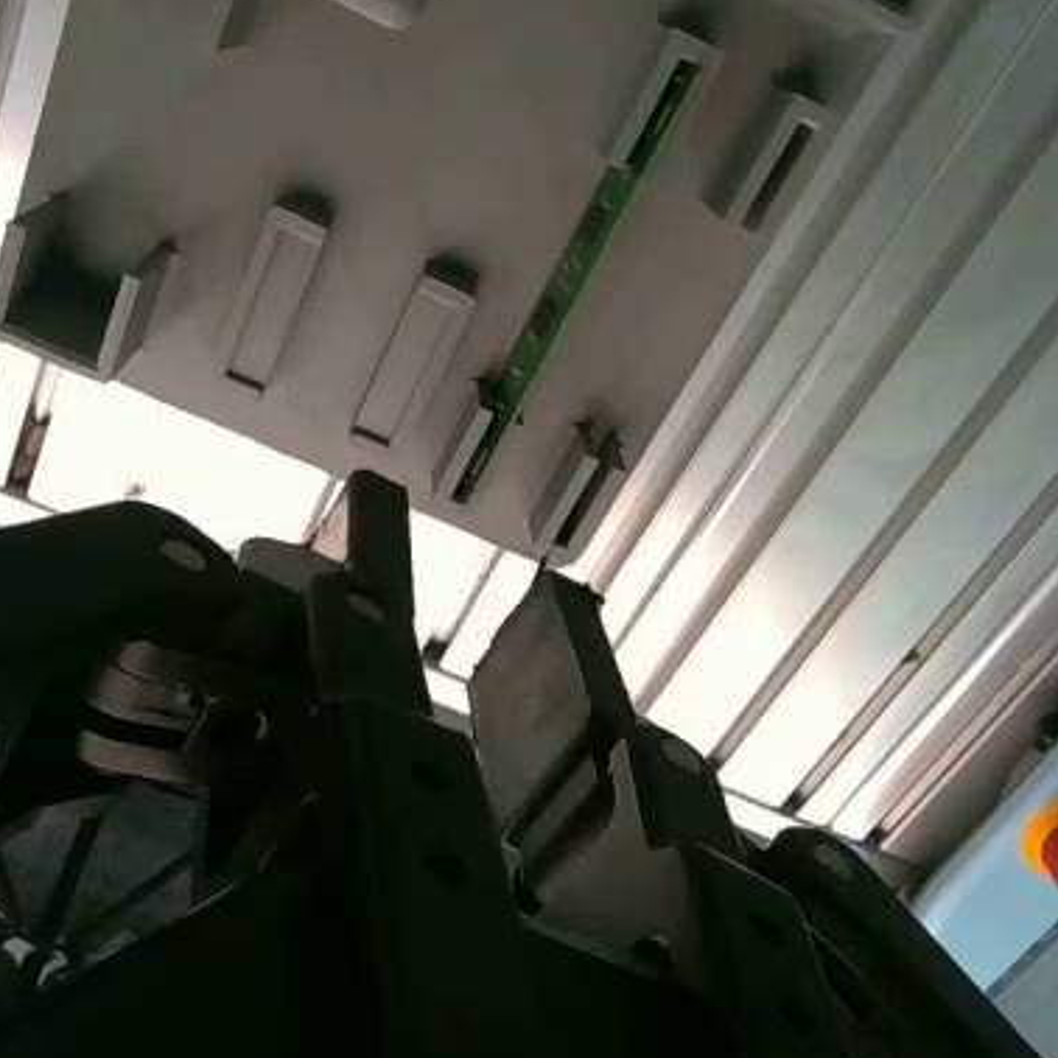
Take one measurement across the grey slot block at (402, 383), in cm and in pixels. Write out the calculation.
Real size ≈ 5.4 cm
Edge pixels: (374, 441), (453, 283)
Apparent size = √((453 − 374)² + (441 − 283)²) = 177 px
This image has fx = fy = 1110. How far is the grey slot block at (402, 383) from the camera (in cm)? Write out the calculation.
Distance = focal length × real size ÷ apparent size = 1110 × 5.4 ÷ 177 = 33.9 cm
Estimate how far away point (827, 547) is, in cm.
38.0
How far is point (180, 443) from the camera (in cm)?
37.4
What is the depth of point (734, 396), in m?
0.35
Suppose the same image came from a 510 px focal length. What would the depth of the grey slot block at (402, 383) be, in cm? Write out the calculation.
Distance = focal length × real size ÷ apparent size = 510 × 5.4 ÷ 177 = 15.6 cm
